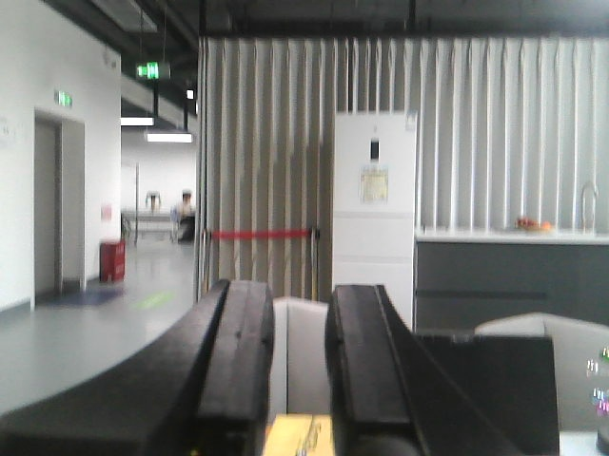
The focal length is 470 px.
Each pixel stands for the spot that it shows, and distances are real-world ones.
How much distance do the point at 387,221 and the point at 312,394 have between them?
2.381 meters

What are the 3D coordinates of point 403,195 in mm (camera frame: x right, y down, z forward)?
(726, -86, 3432)

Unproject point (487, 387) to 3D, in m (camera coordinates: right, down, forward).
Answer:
(0.318, 0.315, 0.821)

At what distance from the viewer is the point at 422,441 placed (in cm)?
6.8

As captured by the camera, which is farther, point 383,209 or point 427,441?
point 383,209

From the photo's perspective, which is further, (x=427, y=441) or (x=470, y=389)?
(x=470, y=389)

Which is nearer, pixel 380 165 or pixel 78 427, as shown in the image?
pixel 78 427

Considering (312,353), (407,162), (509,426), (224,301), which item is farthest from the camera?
(407,162)

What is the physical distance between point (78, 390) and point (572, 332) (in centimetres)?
128.6

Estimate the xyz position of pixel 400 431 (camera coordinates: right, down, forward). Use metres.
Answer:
(0.014, 0.034, 0.070)

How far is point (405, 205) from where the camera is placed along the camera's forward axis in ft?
11.261

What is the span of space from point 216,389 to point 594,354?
126.4cm

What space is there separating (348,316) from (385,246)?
134.42 inches

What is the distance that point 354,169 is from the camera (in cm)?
346.3

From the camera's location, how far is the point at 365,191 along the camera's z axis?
136.16 inches

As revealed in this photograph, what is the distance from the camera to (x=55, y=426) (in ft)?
0.215

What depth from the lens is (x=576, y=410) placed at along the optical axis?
1.065m

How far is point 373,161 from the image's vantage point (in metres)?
3.446

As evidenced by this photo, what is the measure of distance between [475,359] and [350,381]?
0.839 metres

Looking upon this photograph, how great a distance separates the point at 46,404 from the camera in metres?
0.069

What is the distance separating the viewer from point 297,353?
3.937 feet

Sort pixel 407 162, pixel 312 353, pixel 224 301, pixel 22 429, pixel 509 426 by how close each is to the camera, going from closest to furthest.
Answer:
pixel 22 429
pixel 224 301
pixel 509 426
pixel 312 353
pixel 407 162
